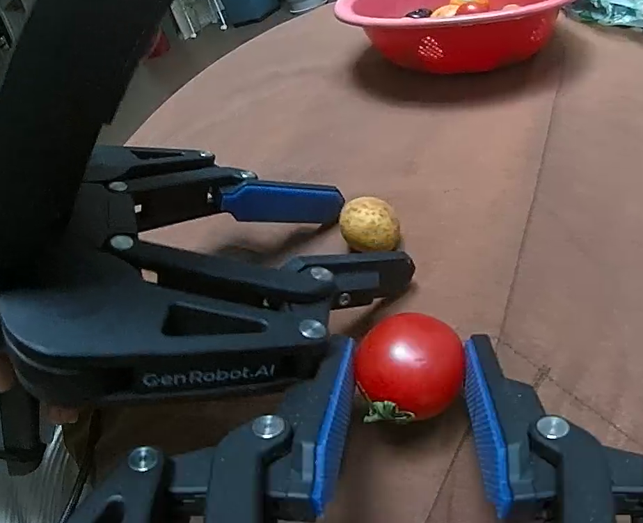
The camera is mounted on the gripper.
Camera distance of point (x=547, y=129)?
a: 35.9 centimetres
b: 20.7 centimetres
b
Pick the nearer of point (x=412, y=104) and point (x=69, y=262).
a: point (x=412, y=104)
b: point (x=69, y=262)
b
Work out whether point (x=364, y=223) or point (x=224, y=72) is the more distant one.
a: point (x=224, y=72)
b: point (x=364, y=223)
a
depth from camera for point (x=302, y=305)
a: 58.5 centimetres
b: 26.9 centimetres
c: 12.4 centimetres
c
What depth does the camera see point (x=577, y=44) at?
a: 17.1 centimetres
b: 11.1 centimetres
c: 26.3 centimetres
c
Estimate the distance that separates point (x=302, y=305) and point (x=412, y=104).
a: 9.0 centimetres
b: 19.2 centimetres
b
